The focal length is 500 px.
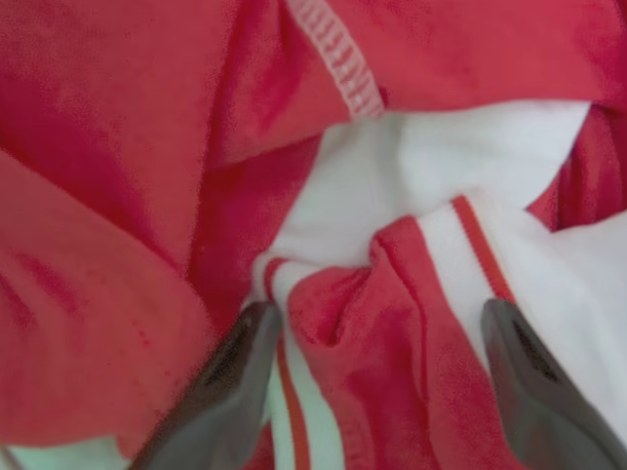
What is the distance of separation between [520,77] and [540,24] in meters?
0.01

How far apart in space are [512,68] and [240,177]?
0.06m

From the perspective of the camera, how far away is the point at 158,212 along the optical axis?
0.316ft

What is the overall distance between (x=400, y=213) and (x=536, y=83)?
3.9cm

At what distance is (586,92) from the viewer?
106 millimetres

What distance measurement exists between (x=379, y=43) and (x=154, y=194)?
0.05m

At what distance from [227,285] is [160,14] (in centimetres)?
5.3

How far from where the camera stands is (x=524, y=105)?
104 mm

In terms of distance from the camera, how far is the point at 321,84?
97 mm

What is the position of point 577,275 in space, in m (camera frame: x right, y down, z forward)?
(0.055, 0.008, 0.098)

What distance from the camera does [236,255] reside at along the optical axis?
4.38 inches

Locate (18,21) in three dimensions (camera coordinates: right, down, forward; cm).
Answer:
(-4.8, -3.5, 8.9)

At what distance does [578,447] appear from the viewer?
6.5cm

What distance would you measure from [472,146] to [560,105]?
0.072ft

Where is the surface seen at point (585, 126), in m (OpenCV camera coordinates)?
(0.062, -0.025, 0.110)

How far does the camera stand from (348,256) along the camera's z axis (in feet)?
0.35

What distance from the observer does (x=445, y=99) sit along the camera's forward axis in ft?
0.33

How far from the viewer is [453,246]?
0.329 ft
